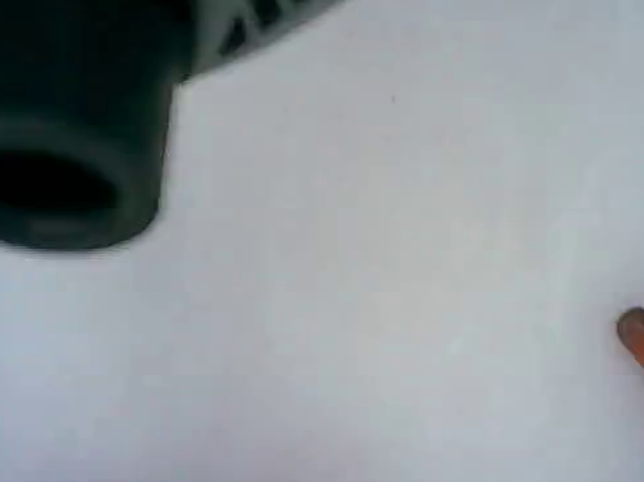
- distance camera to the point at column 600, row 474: 22.8 cm
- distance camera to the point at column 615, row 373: 23.5 cm
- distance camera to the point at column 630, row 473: 22.6 cm
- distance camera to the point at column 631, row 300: 23.9 cm
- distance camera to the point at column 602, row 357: 23.7 cm
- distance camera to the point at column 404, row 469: 24.4 cm
